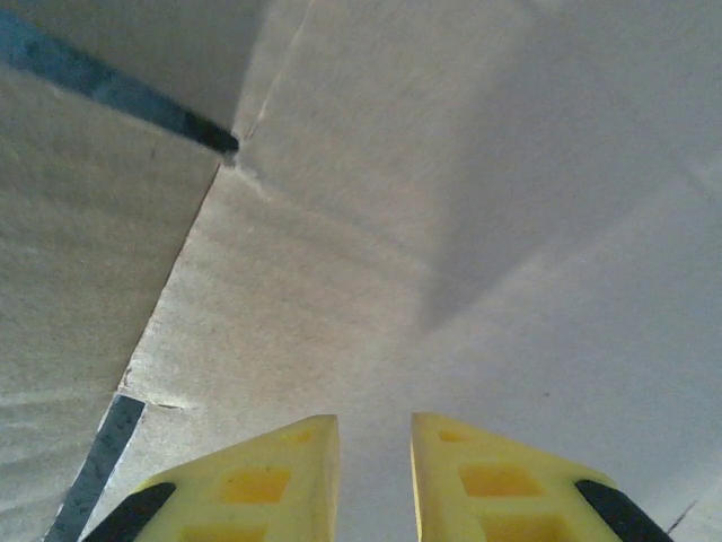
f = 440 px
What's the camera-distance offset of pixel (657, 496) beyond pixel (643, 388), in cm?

That's about 4.7 cm.

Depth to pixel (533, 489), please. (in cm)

Around 6.3 cm.

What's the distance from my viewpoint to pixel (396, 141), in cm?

Looks like 10.2 cm.

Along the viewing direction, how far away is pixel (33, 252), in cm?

Maybe 8.2 cm.

